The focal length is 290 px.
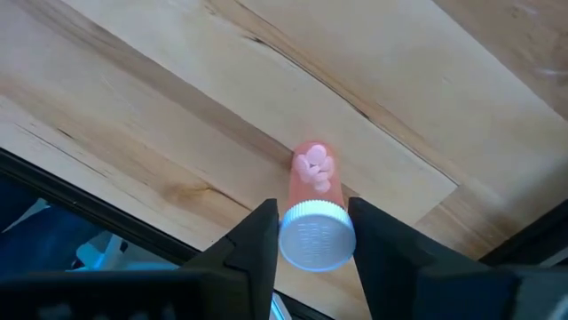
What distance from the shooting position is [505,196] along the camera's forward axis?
0.514 feet

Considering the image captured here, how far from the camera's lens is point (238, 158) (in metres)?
0.15

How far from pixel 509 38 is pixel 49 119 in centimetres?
22.4

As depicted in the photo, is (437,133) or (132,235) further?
(132,235)

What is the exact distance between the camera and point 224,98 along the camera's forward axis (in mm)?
140

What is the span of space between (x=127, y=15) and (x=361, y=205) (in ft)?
0.41

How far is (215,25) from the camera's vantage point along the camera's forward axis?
124mm

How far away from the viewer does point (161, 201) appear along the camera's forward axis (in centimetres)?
17.2

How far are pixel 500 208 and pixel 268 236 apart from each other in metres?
0.15

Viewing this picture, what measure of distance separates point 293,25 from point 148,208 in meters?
0.13

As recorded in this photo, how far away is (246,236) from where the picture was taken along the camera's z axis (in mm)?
74

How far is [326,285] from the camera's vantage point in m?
0.20

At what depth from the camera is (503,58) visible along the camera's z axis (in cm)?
12.4

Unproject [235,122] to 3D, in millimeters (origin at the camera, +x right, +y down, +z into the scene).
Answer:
(-27, -19, 145)

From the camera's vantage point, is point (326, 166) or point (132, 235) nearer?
point (326, 166)

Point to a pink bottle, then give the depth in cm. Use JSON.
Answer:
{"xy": [312, 178], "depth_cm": 11.2}

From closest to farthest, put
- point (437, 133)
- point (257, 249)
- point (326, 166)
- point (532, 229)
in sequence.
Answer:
point (257, 249), point (326, 166), point (437, 133), point (532, 229)

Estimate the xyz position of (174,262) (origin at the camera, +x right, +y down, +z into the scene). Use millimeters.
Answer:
(-74, 66, 185)
